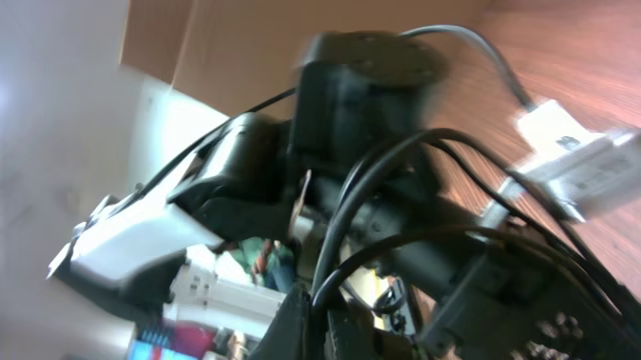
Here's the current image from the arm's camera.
Guess how far the surface at (493, 279) is from the lens. Answer: 14.3 cm.
How much distance lies between the surface at (15, 117) and the surface at (66, 95), point to point? Answer: 52.6 cm.
I'd like the distance from the camera to the surface at (66, 95). Answer: 241.0 cm.
depth of the surface at (612, 84) Answer: 36.3 cm.
Find the real distance, not the image one, between the surface at (612, 84) and the surface at (402, 74). Answer: 37.3 cm.
For this image, determine the depth of the surface at (568, 206). Answer: 14.9 cm.
